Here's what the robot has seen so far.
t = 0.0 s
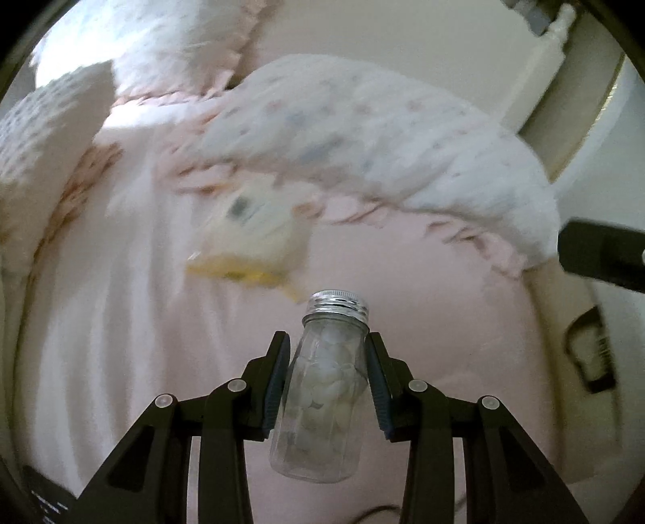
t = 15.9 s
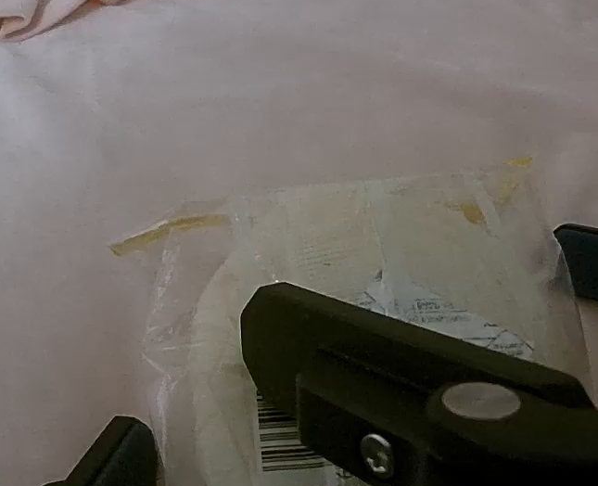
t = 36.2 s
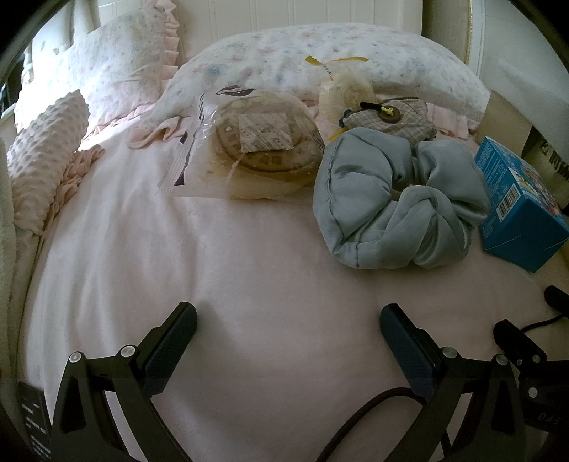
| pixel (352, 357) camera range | 8.5 cm |
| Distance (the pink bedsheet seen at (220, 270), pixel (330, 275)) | 5.9 cm |
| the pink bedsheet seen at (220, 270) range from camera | 11.4 cm |
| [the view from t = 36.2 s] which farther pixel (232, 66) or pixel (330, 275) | Pixel (232, 66) |
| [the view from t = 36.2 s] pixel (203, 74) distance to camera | 20.1 cm |
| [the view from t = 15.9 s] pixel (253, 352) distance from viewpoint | 8.5 cm |
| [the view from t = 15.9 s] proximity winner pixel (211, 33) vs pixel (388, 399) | Pixel (388, 399) |
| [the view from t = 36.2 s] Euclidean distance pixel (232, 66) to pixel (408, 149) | 24.1 cm |
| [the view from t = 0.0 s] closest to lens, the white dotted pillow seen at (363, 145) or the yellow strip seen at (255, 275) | The yellow strip |
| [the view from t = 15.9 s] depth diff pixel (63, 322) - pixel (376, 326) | 5.0 cm |
